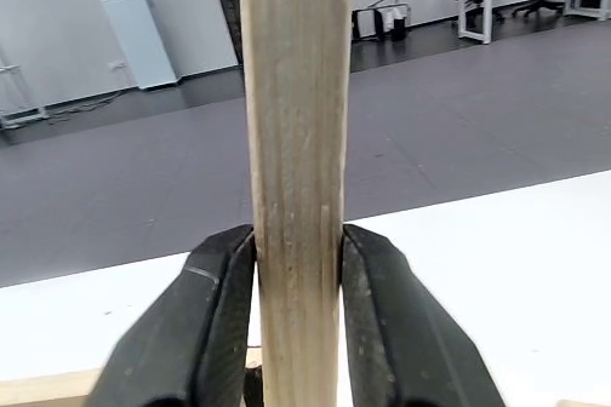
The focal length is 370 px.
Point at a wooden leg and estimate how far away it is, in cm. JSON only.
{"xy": [295, 6], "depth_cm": 7.7}
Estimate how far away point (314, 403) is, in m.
0.105
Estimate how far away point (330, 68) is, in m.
0.081
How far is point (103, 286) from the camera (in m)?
0.367
